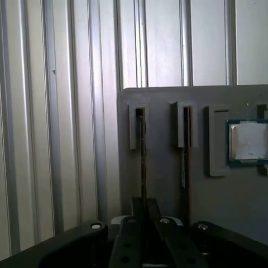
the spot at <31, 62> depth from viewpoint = 188 millimeters
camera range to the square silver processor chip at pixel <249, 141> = 179 millimeters
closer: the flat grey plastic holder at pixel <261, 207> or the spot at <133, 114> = the spot at <133, 114>
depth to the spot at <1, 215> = 190 millimeters
